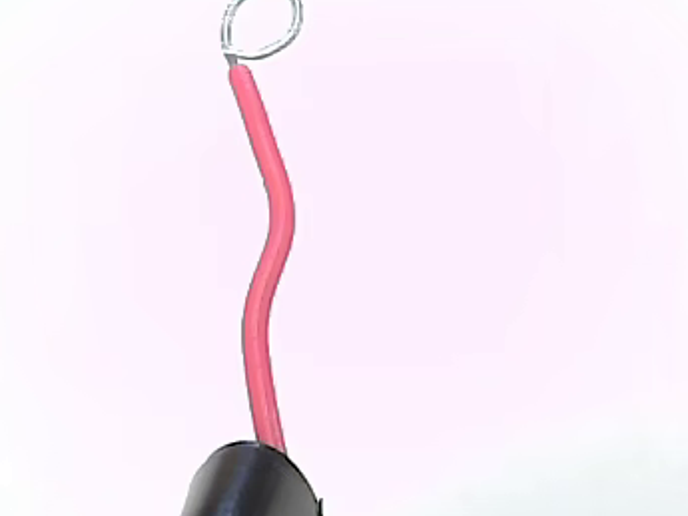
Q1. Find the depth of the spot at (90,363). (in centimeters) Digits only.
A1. 25.5

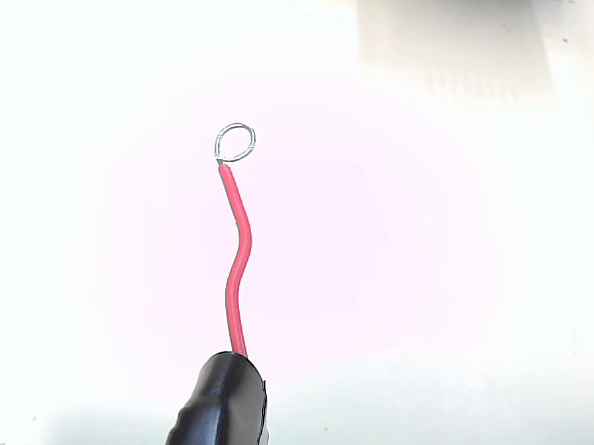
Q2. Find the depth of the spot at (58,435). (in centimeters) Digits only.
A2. 22.4

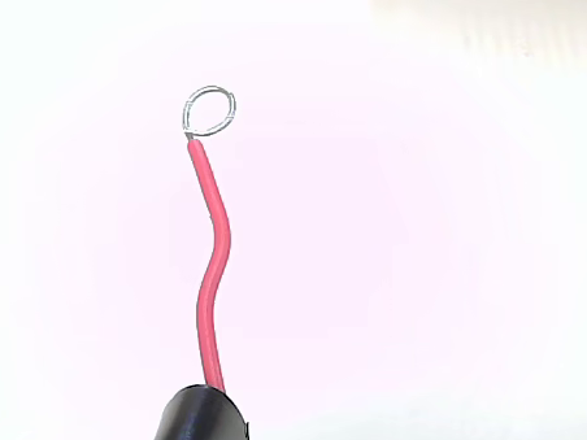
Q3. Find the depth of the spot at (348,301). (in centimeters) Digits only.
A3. 24.6

